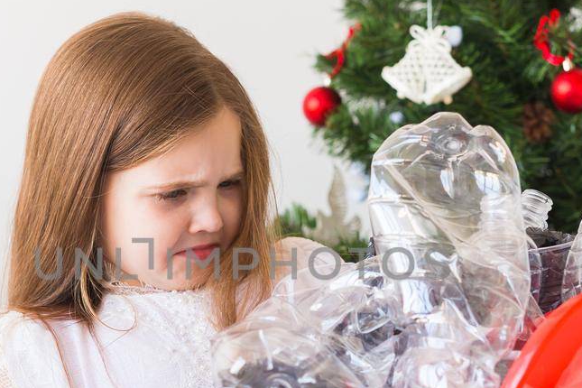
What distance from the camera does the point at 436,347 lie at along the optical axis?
2.93 feet

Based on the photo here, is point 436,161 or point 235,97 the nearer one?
point 436,161

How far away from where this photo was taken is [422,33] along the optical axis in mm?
1657

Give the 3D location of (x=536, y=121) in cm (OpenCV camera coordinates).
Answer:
(33, -10, 170)

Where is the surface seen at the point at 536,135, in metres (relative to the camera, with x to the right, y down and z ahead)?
(0.33, -0.08, 1.69)

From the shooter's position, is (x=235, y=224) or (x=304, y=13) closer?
(x=235, y=224)

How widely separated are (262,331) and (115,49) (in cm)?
45

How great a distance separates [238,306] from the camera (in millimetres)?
1239

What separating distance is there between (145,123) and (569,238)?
0.40 meters

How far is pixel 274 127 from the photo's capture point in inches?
89.1

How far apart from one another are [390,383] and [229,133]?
0.37m

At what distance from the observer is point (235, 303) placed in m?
1.23

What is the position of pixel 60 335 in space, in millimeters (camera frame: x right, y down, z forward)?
(-217, 133, 1159)

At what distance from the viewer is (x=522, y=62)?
168 cm

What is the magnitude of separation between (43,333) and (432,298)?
15.9 inches

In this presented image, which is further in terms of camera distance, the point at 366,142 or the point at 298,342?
the point at 366,142

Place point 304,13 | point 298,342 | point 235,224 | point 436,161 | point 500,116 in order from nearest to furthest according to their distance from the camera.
point 298,342, point 436,161, point 235,224, point 500,116, point 304,13

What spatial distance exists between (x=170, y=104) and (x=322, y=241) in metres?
0.61

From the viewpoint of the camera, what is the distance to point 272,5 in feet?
7.41

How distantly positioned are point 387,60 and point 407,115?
82 millimetres

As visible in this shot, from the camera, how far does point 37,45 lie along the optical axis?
2.08 m

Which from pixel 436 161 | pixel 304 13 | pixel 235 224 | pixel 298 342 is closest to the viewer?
pixel 298 342

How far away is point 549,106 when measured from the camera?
5.56 ft
